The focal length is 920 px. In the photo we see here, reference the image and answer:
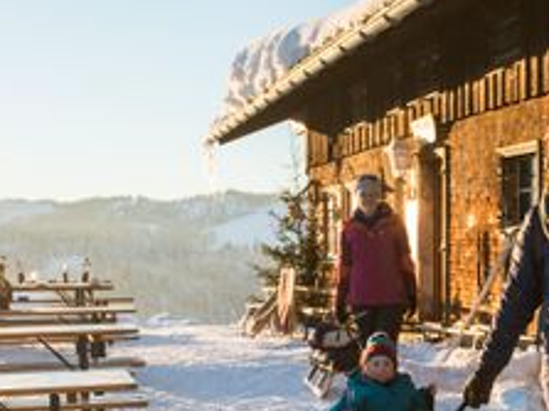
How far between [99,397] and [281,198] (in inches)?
419

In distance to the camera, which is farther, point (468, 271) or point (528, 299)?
point (468, 271)

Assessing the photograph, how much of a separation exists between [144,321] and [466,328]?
52.0ft

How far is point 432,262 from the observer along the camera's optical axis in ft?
48.4

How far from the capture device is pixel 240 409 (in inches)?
360

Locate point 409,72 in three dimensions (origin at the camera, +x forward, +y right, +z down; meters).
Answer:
(15.92, 2.33, -2.23)

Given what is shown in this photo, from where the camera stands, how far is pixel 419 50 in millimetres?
15504

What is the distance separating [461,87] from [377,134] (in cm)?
352

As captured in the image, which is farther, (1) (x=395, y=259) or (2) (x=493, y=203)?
(2) (x=493, y=203)

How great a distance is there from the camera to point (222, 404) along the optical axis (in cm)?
952

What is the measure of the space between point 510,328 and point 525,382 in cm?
452

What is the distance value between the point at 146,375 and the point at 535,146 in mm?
5925

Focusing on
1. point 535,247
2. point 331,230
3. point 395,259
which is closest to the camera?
point 535,247

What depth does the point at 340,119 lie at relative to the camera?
19.5 meters

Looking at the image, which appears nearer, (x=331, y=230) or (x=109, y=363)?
(x=109, y=363)

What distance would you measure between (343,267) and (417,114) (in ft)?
25.1

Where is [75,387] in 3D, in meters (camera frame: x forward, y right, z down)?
(4.48, -0.97, 0.90)

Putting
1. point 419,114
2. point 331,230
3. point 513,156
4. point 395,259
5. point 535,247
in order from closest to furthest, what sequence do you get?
1. point 535,247
2. point 395,259
3. point 513,156
4. point 419,114
5. point 331,230

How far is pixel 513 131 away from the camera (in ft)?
40.4

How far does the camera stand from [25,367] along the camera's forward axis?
9458mm

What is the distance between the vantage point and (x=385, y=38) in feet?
48.9

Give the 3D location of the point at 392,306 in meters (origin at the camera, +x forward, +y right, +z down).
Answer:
(8.20, 1.07, 0.91)

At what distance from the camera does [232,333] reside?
18898mm
